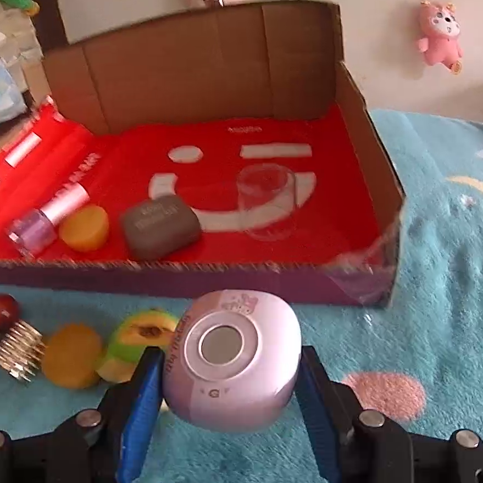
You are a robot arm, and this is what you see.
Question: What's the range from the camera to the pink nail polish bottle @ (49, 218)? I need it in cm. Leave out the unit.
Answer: 24.5

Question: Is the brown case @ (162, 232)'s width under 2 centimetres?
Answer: No.

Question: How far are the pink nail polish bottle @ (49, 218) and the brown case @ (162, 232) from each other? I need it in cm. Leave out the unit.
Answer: 11.3

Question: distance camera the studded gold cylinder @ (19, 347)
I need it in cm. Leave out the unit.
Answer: 15.6

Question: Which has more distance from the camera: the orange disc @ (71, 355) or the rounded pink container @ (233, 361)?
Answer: orange disc

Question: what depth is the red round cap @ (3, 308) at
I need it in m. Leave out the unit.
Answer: 0.182

